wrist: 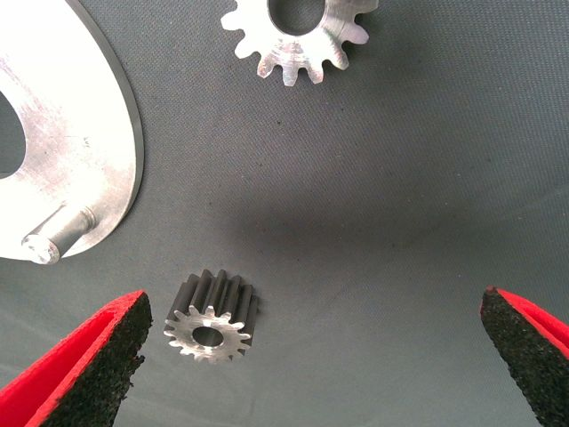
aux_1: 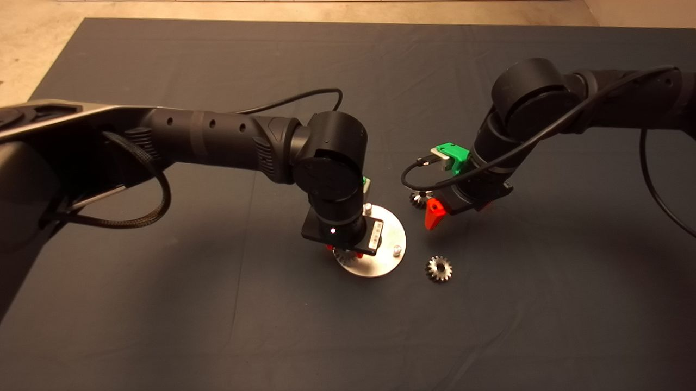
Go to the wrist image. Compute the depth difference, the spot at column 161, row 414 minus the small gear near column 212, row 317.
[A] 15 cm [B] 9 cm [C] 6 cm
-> B
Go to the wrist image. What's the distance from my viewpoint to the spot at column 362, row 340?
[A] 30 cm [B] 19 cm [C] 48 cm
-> B
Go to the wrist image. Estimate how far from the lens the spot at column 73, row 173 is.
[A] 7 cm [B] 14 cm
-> B
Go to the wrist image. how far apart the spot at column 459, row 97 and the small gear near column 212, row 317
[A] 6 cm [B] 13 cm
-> B
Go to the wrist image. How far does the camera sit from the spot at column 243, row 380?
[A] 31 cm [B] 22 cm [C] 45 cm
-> B
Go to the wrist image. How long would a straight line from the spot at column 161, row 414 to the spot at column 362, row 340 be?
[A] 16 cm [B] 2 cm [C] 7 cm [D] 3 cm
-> A
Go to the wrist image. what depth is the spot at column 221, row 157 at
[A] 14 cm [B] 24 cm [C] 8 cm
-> A
